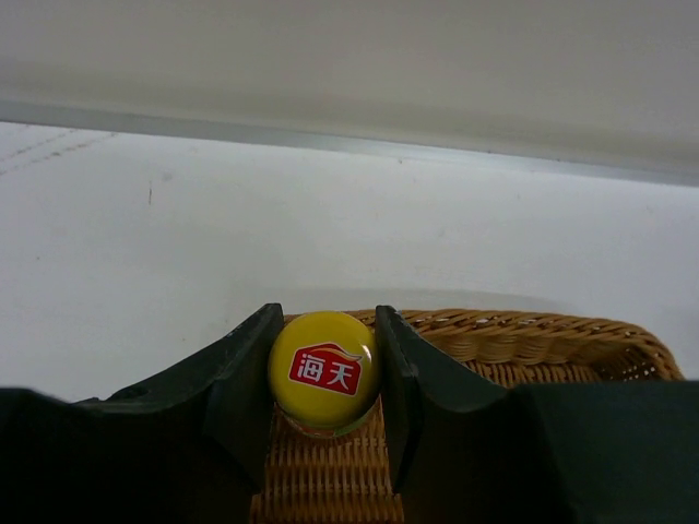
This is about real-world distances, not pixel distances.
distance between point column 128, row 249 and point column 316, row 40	9 inches
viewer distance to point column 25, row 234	13 inches
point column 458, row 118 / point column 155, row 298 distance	12 inches
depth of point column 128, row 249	14 inches
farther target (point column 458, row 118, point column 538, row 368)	point column 458, row 118
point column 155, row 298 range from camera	13 inches
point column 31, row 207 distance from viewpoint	14 inches
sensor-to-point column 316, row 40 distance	13 inches
